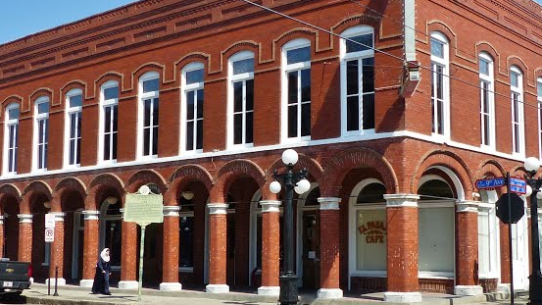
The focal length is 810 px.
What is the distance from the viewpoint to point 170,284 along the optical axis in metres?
25.6

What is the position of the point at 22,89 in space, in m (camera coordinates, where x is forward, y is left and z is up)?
(32.42, 9.99, 2.52)

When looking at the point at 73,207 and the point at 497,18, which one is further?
the point at 73,207

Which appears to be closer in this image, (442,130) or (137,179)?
(442,130)

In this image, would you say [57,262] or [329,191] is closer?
[329,191]

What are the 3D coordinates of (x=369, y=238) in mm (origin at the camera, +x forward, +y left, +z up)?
(24172, -2942, -2560)

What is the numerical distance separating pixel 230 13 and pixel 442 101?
7.07m

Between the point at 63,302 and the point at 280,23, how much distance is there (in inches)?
412

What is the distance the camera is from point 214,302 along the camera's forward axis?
22691 mm

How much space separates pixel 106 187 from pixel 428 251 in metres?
11.6

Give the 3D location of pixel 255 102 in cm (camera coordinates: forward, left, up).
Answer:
(2399, 46, 148)

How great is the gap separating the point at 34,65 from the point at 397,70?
16.6 metres

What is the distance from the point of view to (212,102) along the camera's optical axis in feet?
82.7

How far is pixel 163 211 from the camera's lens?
25.9m

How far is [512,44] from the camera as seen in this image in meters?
26.0

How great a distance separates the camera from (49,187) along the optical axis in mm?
30307

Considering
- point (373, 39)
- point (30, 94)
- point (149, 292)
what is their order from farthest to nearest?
point (30, 94) → point (149, 292) → point (373, 39)

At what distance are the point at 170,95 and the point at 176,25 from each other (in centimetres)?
232

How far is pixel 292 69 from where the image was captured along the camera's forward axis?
23.4m

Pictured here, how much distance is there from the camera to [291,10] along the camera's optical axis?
23.4 meters

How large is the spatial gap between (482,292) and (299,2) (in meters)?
9.69

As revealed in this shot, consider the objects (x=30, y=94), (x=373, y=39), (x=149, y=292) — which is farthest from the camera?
(x=30, y=94)

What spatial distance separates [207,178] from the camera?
24931 mm
